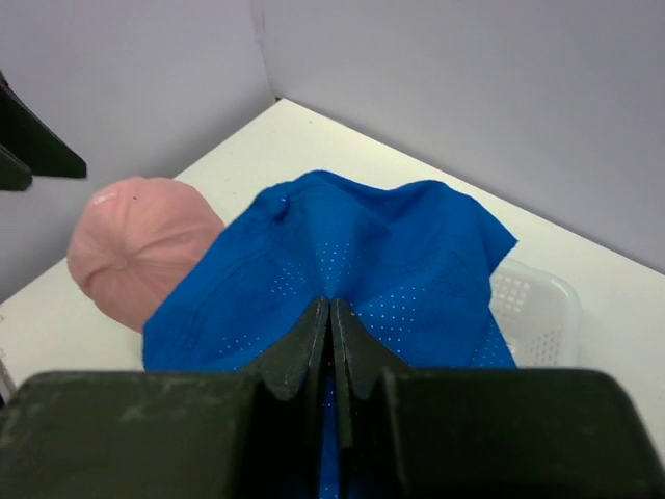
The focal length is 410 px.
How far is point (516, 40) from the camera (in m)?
0.47
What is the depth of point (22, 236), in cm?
69.2
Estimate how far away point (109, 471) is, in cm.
2.9
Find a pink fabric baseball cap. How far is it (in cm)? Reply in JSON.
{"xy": [143, 231], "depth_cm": 40.9}
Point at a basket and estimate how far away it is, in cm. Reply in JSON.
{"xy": [536, 309], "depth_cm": 46.8}
